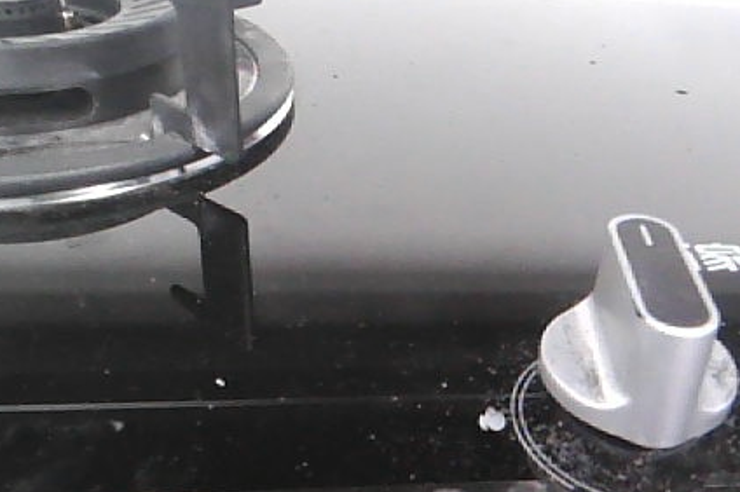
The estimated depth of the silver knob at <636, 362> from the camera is 7in.
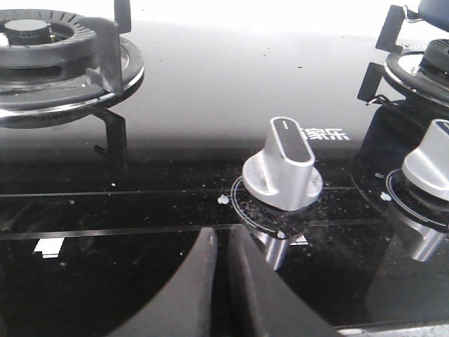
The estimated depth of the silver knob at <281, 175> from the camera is 7in.
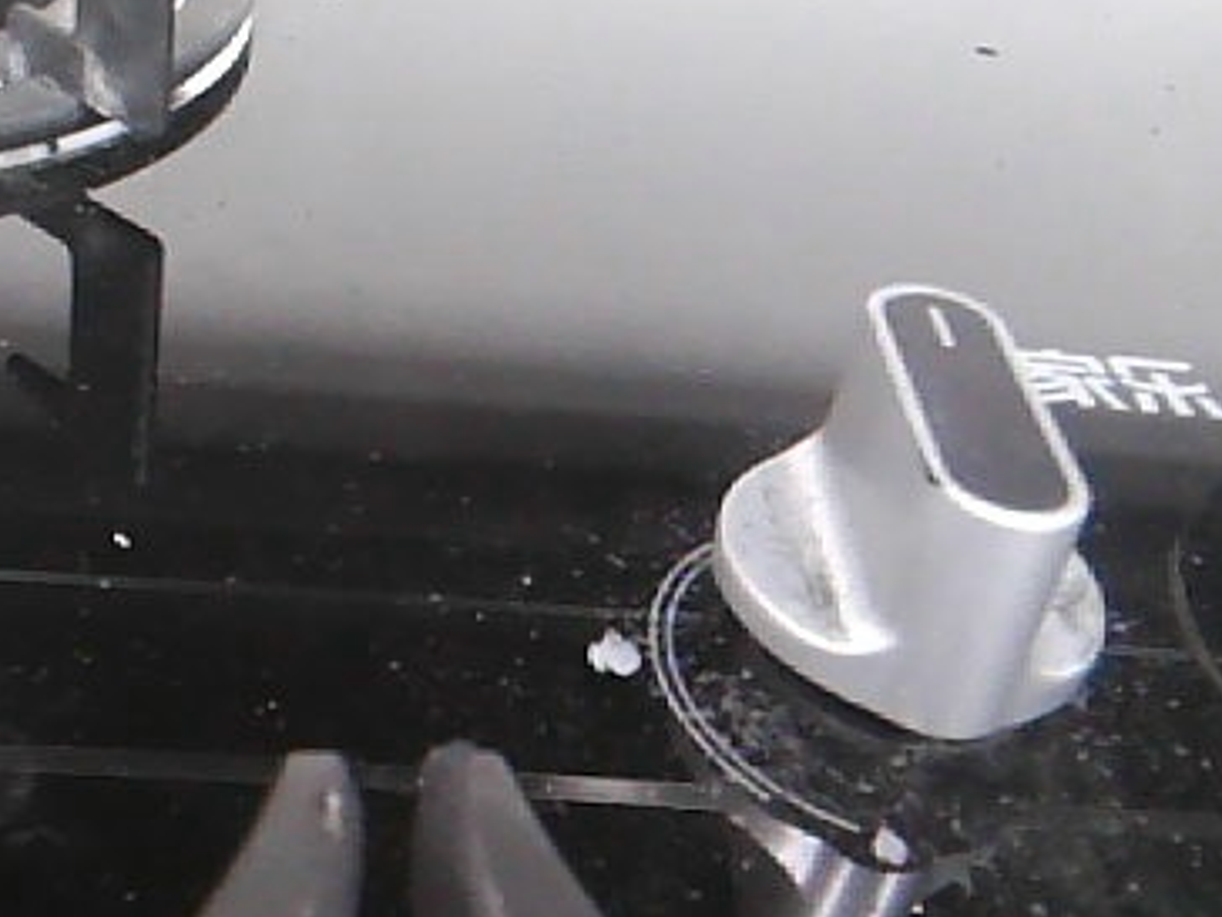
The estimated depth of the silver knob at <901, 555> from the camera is 7in.
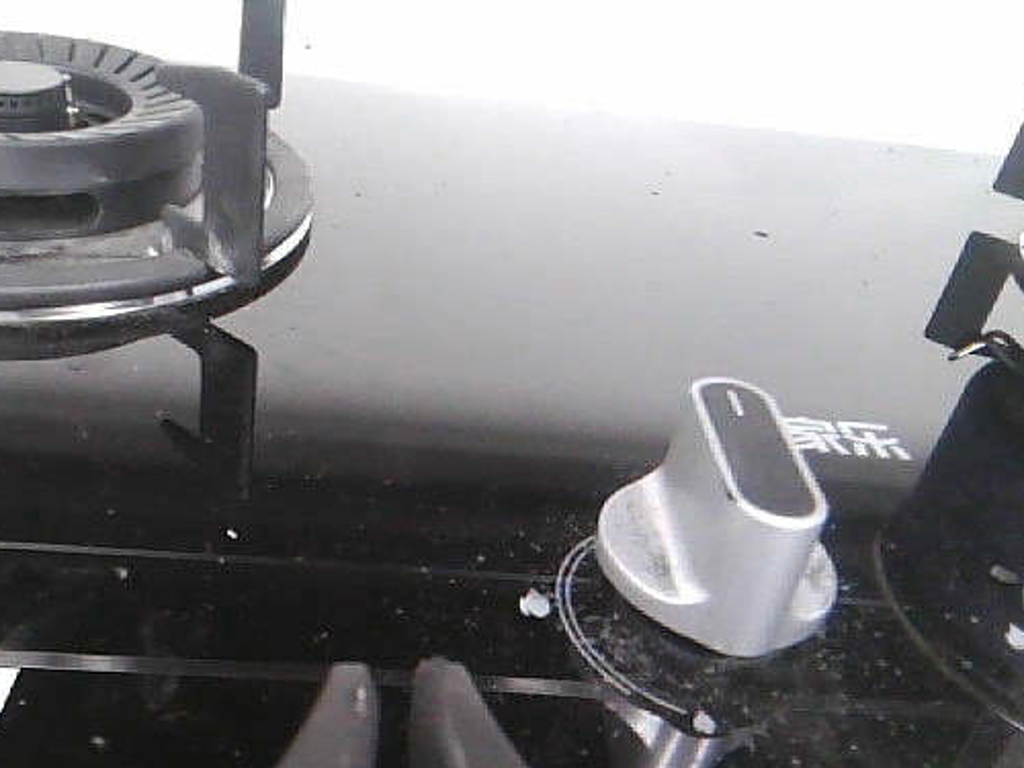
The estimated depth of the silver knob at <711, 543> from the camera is 7in.
